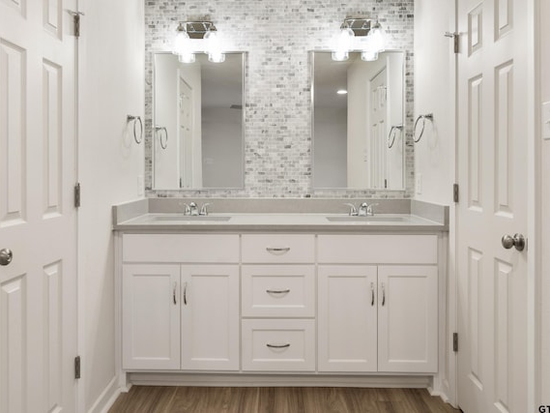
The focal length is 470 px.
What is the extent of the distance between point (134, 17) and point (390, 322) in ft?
7.57

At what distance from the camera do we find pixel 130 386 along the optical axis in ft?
8.44

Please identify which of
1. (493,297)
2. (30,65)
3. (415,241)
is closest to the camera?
(30,65)

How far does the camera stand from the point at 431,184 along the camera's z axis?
267cm

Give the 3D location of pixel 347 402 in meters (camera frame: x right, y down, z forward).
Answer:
(0.37, 1.00, 2.40)

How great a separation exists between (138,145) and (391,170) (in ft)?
5.33

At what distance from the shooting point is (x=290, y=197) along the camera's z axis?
309 cm

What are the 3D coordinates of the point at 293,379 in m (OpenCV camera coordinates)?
(0.10, 0.95, 2.57)

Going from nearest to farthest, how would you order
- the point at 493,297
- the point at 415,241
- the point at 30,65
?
the point at 30,65 < the point at 493,297 < the point at 415,241

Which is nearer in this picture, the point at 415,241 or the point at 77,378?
the point at 77,378

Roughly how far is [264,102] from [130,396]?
6.29 ft

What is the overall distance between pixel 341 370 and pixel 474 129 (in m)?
1.38

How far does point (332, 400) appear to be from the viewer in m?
2.41

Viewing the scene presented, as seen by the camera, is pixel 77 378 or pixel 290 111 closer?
pixel 77 378

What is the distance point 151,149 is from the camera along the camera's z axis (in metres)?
3.08

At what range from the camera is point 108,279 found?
240 centimetres

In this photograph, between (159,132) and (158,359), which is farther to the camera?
(159,132)

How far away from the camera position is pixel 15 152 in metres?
1.55

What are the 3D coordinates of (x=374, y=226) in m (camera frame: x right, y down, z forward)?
(0.51, 0.10, 2.44)

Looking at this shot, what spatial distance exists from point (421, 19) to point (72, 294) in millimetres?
2465

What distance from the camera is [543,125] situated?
4.81 ft

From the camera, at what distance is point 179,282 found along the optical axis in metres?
2.49

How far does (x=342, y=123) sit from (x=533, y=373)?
1.91m
